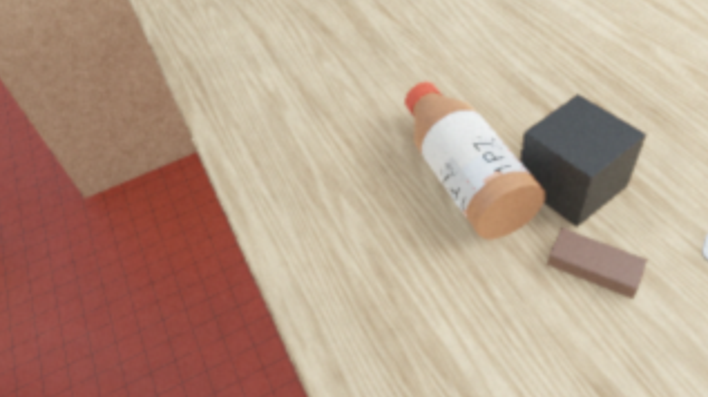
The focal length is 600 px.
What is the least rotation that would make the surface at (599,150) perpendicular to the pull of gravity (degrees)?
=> 1
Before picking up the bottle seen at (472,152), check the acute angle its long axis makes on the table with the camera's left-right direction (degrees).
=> 67
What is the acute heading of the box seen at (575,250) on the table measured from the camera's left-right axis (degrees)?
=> 31
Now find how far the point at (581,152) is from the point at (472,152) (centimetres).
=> 7.2
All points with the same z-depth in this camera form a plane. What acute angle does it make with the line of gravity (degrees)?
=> 51
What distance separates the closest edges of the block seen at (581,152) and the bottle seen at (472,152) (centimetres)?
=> 0.5
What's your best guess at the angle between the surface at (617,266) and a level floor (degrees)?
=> 1
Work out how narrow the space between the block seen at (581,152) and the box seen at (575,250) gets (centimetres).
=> 1.3
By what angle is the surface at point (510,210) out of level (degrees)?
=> 90
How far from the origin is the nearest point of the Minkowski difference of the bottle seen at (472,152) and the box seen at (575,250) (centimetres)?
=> 1.9
